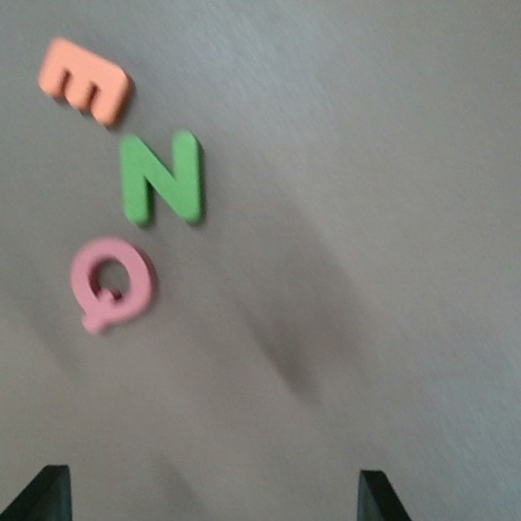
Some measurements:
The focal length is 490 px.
lateral/vertical alignment correction for the green letter located at (145,173)
Roughly is fine.
Answer: 1 inch to the left, 4 inches up
Along the direction of approach, how far does the green letter located at (145,173) lie ahead of the tips? Roughly is fine.
Answer: 1 inch
Need the left-right offset of the pink letter located at (106,308) wrt the fingertips. Roughly is fine.
Answer: 2 inches to the left
Which direction along the image's vertical axis must the gripper shift to point at the pink letter located at (106,308)?
Answer: up
